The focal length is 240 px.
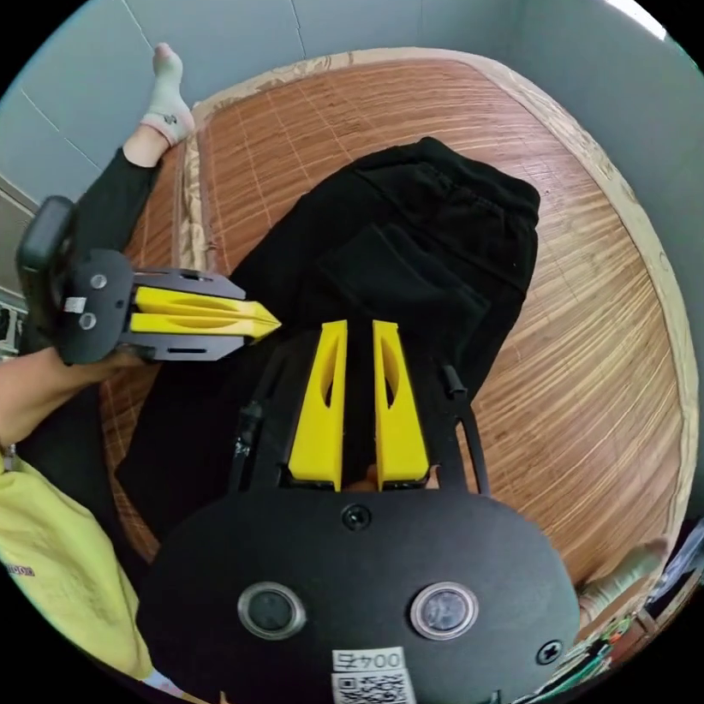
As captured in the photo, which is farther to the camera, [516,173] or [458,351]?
[516,173]

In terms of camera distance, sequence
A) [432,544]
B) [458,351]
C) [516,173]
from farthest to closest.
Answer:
[516,173], [458,351], [432,544]

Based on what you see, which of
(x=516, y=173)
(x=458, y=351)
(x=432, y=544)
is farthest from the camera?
(x=516, y=173)

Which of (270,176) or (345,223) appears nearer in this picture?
(345,223)

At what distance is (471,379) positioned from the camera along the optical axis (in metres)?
0.17

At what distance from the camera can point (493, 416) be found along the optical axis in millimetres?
185

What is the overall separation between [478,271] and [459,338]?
0.07 meters

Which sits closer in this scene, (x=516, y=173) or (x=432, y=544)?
(x=432, y=544)

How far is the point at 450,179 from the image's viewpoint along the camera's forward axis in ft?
0.58

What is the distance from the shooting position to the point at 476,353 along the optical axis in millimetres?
172

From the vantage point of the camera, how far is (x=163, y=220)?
0.24 m

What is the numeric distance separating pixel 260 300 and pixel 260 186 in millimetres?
157

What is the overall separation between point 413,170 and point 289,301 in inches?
6.62

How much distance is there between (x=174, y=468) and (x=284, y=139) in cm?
41.4

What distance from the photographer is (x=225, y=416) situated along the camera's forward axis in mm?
187

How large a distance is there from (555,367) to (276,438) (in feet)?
0.82

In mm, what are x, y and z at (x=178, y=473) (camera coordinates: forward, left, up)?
(187, 175, -124)

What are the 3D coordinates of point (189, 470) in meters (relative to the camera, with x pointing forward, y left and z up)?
(0.186, 0.158, -0.117)

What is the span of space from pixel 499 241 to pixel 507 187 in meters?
0.06

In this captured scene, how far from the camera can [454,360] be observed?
0.542ft

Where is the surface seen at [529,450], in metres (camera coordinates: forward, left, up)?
(0.178, -0.167, -0.097)

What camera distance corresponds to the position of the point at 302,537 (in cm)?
4.3

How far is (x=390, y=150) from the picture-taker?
0.18 meters
